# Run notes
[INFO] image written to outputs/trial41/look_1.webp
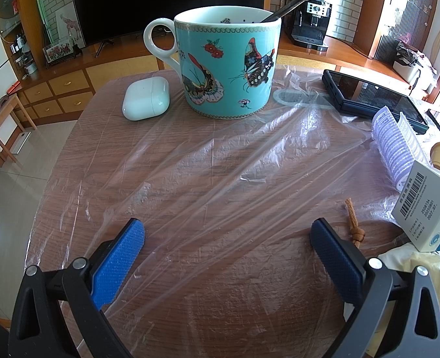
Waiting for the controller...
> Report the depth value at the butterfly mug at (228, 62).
~11.6 cm
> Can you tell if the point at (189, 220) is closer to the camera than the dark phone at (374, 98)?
Yes
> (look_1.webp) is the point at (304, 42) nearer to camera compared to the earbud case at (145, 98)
No
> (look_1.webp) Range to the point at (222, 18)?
~14.1 cm
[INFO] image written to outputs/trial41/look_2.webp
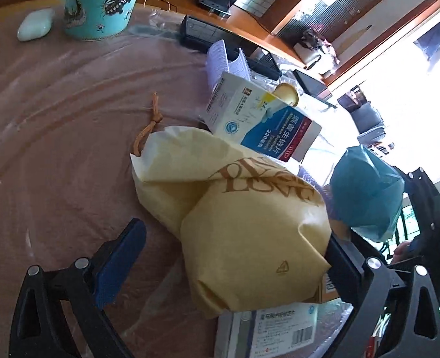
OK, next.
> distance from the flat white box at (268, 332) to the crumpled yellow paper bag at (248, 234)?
~10.1 cm
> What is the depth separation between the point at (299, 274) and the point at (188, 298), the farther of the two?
~4.3 cm
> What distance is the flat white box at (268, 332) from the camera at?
~11.2 cm
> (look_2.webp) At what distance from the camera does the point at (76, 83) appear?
~11.9 cm
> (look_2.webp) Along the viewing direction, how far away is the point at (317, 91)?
~37.2 cm
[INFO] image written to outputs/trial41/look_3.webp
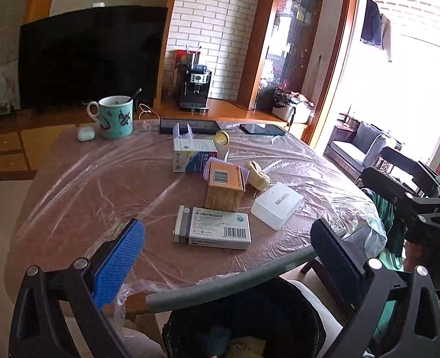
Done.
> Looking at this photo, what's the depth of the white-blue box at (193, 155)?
~34.1 cm
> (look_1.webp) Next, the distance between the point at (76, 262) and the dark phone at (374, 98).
~28.5 cm
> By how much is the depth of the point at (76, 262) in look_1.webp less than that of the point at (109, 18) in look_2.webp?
6.2 cm
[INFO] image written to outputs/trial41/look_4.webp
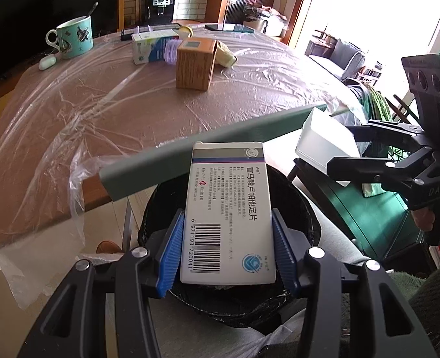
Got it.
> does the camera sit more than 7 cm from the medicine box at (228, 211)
Yes
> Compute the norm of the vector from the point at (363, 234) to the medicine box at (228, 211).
~111.7 cm
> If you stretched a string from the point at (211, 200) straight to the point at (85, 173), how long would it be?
~11.4 cm
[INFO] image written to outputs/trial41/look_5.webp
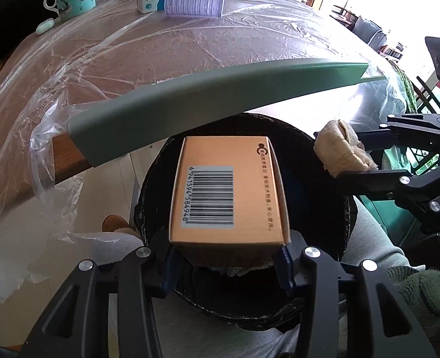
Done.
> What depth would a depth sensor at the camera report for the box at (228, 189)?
~8.7 cm
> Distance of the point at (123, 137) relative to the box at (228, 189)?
~6.7 cm
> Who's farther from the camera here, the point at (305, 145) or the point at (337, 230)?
The point at (305, 145)
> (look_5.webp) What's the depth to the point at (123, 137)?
~10.4 cm
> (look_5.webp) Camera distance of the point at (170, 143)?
~21.5 cm
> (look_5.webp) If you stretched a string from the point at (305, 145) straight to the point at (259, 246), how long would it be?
~20.7 cm
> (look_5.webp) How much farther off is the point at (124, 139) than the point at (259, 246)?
~3.0 cm
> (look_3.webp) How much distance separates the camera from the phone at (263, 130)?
~58.1 cm
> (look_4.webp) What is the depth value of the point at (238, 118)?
~22.6 cm
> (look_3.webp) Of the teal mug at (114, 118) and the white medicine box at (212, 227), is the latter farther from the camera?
No
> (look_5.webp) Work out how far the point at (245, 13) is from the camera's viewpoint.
~21.6 cm
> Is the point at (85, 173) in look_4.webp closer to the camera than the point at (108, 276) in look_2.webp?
No
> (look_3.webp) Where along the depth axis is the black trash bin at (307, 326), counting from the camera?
~24.9 cm
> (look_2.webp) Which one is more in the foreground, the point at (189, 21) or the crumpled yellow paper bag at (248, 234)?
The crumpled yellow paper bag at (248, 234)
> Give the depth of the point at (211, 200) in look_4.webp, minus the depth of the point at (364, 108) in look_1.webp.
-3.2 cm
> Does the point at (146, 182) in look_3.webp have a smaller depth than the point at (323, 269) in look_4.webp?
No
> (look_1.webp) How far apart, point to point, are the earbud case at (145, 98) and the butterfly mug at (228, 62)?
~8.1 cm
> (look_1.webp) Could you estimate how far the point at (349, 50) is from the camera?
~96.2 cm
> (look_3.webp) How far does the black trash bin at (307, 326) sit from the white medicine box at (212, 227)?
~24.5 cm
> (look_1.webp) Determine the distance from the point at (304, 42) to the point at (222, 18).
~103.1 cm
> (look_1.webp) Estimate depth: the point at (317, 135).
~14.7 cm
